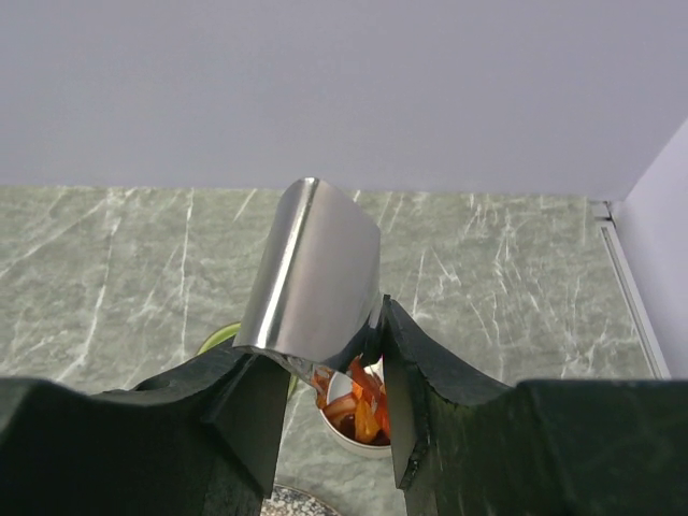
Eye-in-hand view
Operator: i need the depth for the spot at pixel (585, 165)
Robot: approx. 21.9 in
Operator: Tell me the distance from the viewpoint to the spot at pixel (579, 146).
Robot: approx. 20.9 in
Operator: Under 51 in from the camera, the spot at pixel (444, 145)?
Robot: yes
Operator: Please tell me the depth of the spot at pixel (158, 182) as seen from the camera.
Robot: approx. 24.1 in
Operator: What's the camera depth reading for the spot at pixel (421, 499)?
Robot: approx. 3.0 in
